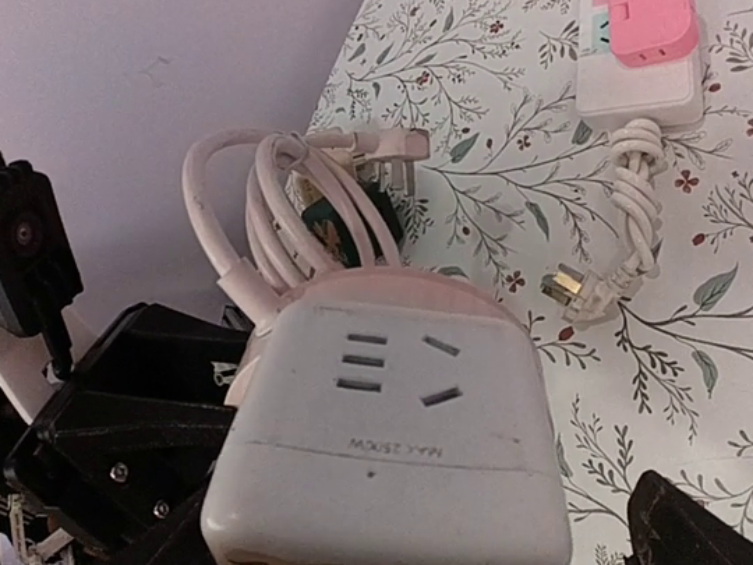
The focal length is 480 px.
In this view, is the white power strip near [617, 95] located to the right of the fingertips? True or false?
true
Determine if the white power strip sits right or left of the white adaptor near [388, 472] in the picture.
right
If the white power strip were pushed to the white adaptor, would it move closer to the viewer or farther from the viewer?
closer
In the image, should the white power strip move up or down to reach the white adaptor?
down
